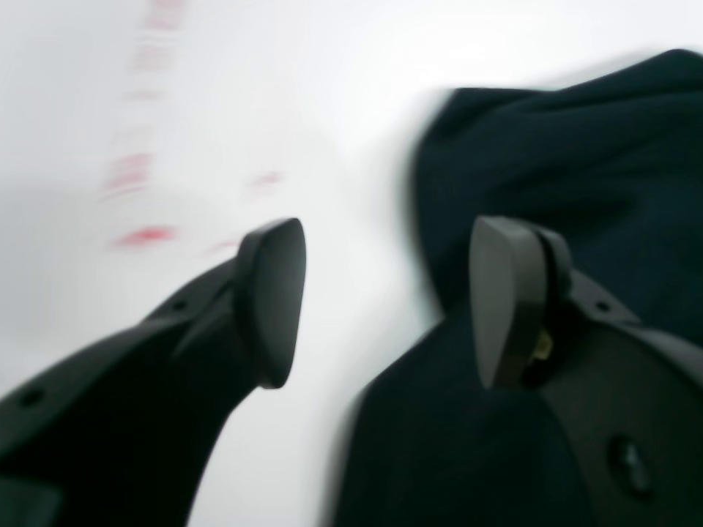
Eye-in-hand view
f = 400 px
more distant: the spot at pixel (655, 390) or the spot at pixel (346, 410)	spot at pixel (346, 410)
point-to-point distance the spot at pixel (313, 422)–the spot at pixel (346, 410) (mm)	17
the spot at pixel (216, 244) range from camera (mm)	217
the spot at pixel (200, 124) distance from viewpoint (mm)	230
